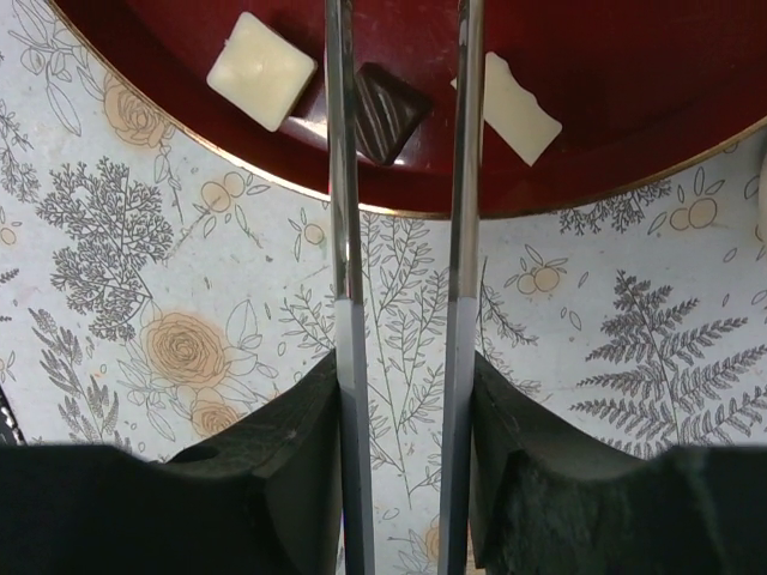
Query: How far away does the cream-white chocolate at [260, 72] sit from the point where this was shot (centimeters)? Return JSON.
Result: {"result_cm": 16.5}
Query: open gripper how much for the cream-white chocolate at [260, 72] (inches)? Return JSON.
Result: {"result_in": 1.1}
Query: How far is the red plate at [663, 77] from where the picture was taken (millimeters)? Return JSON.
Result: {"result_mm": 164}
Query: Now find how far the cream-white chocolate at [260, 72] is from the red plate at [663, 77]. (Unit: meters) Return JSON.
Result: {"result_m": 0.129}
